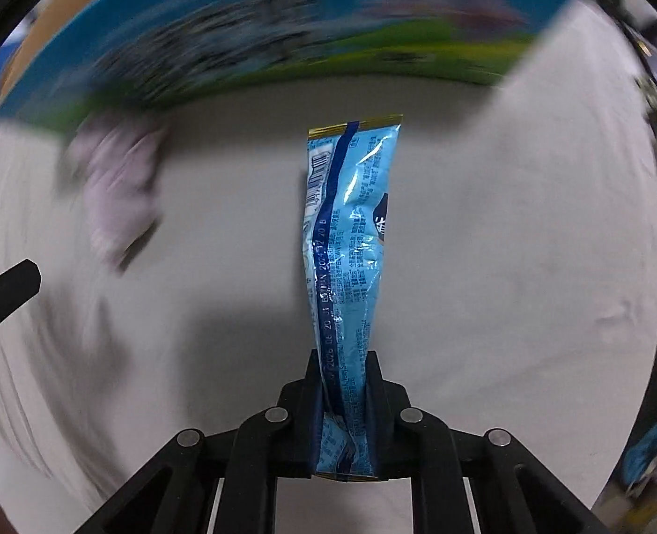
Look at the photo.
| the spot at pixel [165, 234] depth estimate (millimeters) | 143 |
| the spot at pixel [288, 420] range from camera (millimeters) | 72 |
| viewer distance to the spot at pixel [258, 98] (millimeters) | 136 |
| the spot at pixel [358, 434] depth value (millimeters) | 94 |
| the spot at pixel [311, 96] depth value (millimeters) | 134 |
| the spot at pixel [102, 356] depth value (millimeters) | 152 |
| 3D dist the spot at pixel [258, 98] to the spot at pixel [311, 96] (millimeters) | 30 |
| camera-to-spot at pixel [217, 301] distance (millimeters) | 141 |
